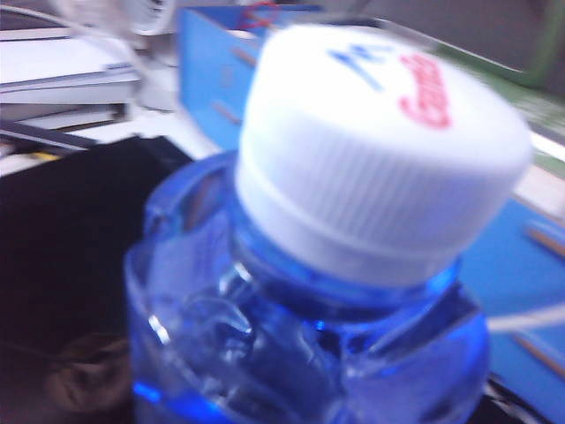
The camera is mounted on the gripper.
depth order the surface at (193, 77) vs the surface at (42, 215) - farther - the surface at (193, 77)
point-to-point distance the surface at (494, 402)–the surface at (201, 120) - 32.0 cm
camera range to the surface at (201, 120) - 38.5 cm
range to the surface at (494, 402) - 22.3 cm
